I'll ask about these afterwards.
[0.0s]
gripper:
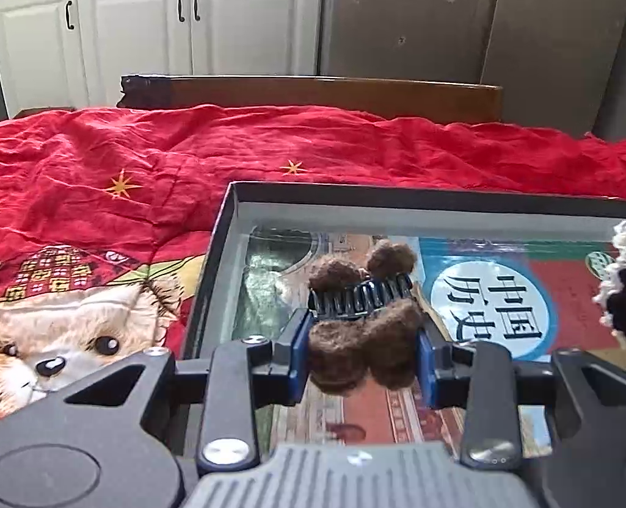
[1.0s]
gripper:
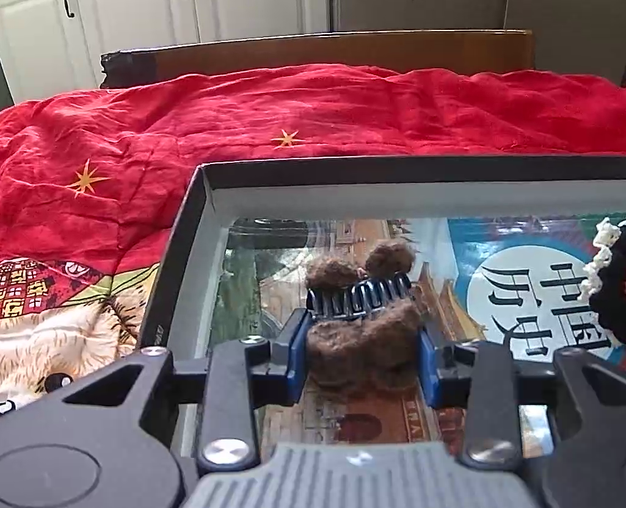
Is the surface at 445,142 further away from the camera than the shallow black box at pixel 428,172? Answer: yes
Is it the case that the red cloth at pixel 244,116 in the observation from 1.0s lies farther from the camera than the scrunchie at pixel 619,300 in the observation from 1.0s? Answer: yes
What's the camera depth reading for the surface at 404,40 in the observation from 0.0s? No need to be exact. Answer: 1108 mm
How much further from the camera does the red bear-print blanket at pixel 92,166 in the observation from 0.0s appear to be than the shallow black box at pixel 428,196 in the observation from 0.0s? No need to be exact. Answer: 62 mm
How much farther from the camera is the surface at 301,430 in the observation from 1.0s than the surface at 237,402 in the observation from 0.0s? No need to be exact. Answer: 73 mm
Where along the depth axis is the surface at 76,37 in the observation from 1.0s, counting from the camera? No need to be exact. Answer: 1368 mm
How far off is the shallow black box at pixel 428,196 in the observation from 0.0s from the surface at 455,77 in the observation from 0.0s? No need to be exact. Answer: 1059 mm
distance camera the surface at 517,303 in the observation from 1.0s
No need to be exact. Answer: 179 mm
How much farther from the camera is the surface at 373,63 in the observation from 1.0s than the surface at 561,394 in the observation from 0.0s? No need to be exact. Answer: 348 mm
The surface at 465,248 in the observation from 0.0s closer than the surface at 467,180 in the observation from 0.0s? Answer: yes
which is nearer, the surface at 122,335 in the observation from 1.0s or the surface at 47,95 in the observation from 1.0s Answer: the surface at 122,335 in the observation from 1.0s
